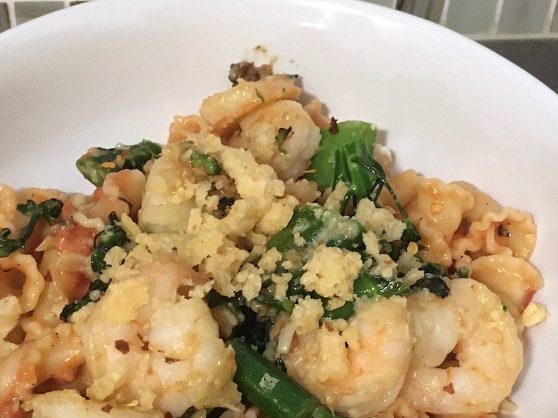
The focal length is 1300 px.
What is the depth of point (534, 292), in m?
0.336
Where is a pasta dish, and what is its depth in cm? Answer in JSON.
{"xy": [236, 345], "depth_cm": 31.1}
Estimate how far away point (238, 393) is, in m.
0.306
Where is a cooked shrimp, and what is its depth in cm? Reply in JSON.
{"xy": [157, 343], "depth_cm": 30.0}
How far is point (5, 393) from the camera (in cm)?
30.4
